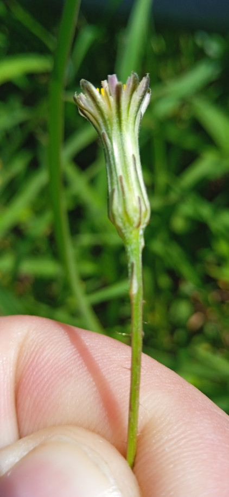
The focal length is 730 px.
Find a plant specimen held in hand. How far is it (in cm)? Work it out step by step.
Position in the image: (125, 197)
Edges: (114, 75), (131, 466)
Size in pixels = sqrt((131 - 114)^2 + (466 - 75)^2) = 391 px
Actual size: about 4.6 cm
Distance from the camera = focal length * actual size / size in pixels = 730 * 4.6 / 391 = 8.6 cm
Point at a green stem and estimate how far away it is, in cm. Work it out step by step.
Position in the image: (135, 337)
Edges: (132, 465), (138, 229)
Size in pixels = sqrt((138 - 132)^2 + (465 - 229)^2) = 236 px
Actual size: about 2.7 cm
Distance from the camera = focal length * actual size / size in pixels = 730 * 2.7 / 236 = 8.4 cm
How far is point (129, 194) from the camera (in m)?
0.09
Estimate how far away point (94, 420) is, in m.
0.10
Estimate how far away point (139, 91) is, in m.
0.09
